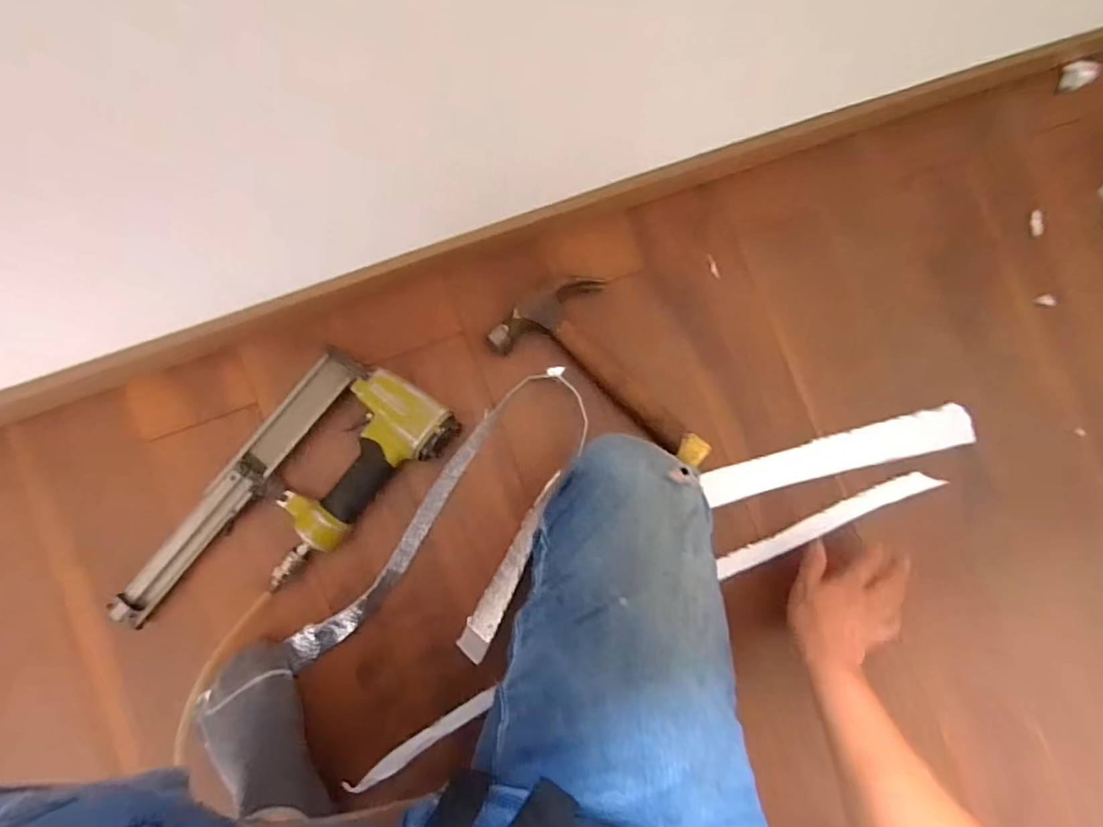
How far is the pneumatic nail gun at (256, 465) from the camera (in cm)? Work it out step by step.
Edges: (361, 362), (130, 628)
Physical size across the line of sight ~ 37.2 cm
Size in the image = sqrt((361 - 130)**2 + (628 - 362)**2) = 352 px
Focal length ~ 540 px
Depth = focal length * physical size / size in the image = 540 * 37.2 / 352 = 57.1 cm
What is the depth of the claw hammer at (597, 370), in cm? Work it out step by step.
Edges: (496, 323), (711, 450)
Physical size across the line of sight ~ 29.7 cm
Size in the image = sqrt((711 - 496)**2 + (450 - 323)**2) = 250 px
Depth = focal length * physical size / size in the image = 540 * 29.7 / 250 = 64.2 cm
